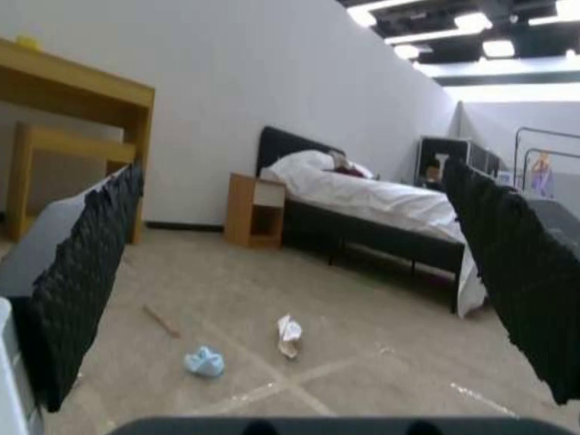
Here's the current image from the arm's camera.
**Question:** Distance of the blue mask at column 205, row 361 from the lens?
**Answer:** Approx. 42.3 in.

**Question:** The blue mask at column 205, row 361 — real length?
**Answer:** Approx. 4.7 in.

